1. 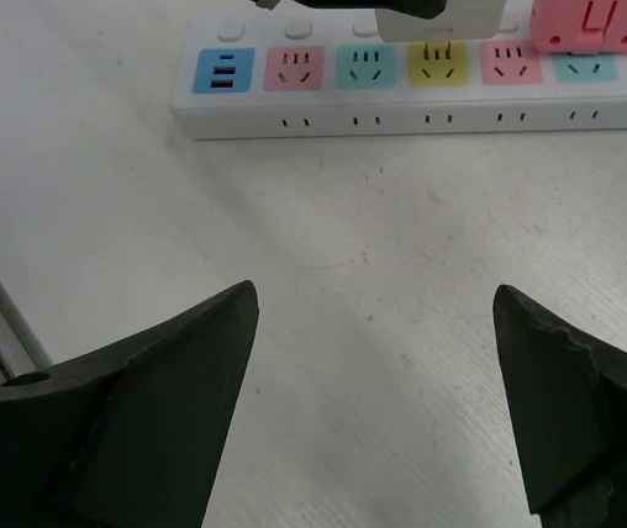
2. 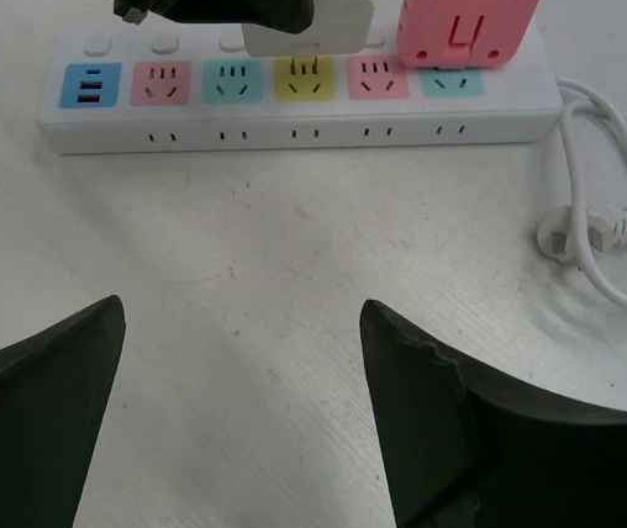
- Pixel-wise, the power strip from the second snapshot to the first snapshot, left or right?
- right
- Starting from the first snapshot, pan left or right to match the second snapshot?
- right
